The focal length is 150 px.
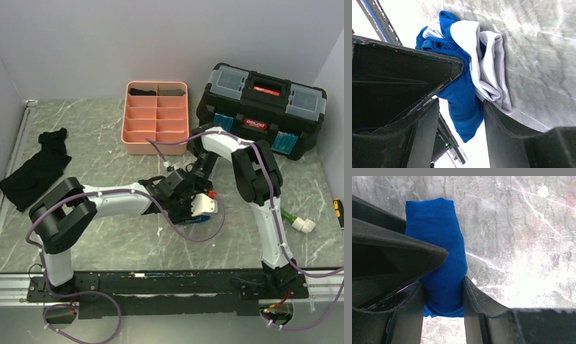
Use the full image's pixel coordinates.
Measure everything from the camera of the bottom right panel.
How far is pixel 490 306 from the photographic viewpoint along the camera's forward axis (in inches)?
2.91

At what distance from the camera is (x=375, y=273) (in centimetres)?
7.7

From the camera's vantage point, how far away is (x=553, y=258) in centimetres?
15.5

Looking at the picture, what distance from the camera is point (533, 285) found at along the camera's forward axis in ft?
0.531

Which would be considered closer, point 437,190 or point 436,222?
point 436,222

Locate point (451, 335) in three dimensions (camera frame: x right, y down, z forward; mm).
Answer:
(-15, 90, 178)

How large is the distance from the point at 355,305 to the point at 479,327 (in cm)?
7.1

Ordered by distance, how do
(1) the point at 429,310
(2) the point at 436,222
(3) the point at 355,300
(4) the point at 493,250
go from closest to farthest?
(3) the point at 355,300
(2) the point at 436,222
(1) the point at 429,310
(4) the point at 493,250

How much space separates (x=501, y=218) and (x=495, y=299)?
8.4 cm

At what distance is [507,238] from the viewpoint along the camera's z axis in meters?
0.152

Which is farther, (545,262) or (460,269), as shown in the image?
(545,262)

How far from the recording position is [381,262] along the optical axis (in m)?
0.076

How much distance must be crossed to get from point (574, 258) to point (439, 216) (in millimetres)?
136

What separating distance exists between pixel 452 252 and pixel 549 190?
0.345ft

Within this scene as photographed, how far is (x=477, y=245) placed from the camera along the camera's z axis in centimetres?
15.5

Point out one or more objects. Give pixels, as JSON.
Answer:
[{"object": "underwear", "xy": [442, 246]}]

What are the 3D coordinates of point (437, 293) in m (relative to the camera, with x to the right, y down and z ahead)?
(-0.022, 0.027, 0.121)

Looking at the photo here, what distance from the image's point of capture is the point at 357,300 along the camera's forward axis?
0.258 feet
